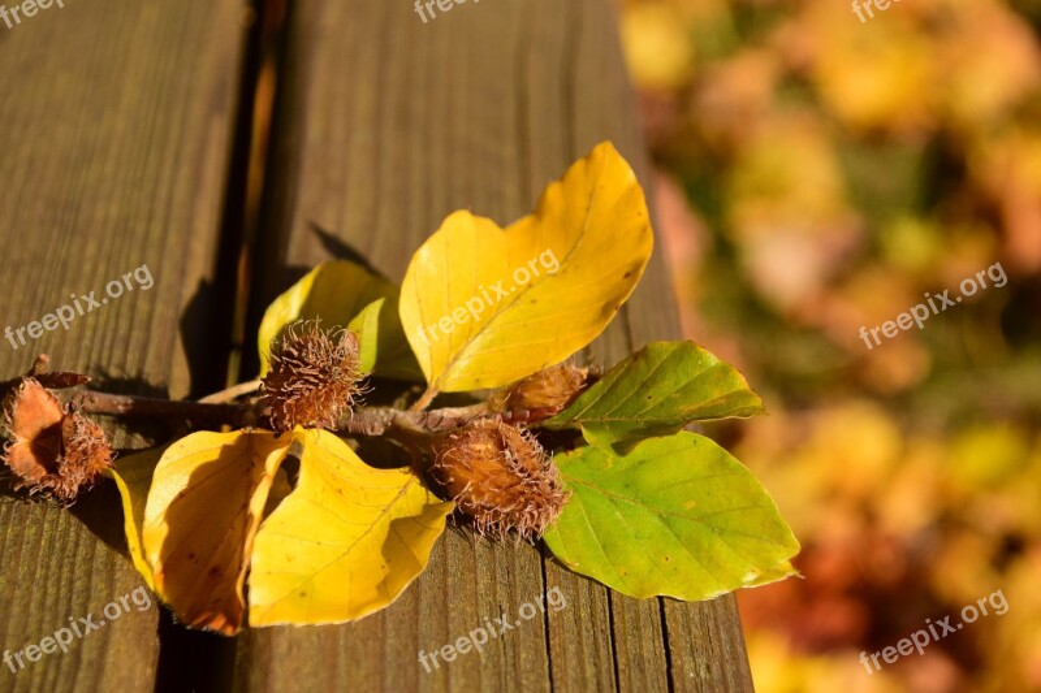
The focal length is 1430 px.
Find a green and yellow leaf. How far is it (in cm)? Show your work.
Position in the image: (528, 278)
Endpoints: (417, 356), (643, 195)
Span in the image = √((643 - 417)² + (356 - 195)²) = 277 px
Physical span ≈ 5.4 cm
Depth = focal length · physical span / span in the image = 1430 · 5.4 / 277 = 27.9 cm
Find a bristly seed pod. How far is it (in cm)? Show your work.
Position in the image: (500, 479)
Endpoints: (446, 437), (554, 519)
Span in the image = √((554 - 446)² + (519 - 437)²) = 136 px
Physical span ≈ 2.4 cm
Depth = focal length · physical span / span in the image = 1430 · 2.4 / 136 = 25.2 cm
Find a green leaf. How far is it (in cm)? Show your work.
Position in the image: (670, 522)
Endpoints: (566, 506), (798, 542)
Span in the image = √((798 - 566)² + (542 - 506)²) = 235 px
Physical span ≈ 4.3 cm
Depth = focal length · physical span / span in the image = 1430 · 4.3 / 235 = 26.2 cm
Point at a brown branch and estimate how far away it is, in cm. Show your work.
Position in the image: (164, 408)
Endpoints: (72, 401), (256, 418)
Span in the image = √((256 - 72)² + (418 - 401)²) = 185 px
Physical span ≈ 3.5 cm
Depth = focal length · physical span / span in the image = 1430 · 3.5 / 185 = 27.1 cm
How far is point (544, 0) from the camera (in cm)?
40.7
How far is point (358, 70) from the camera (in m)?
0.359
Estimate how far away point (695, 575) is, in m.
0.256
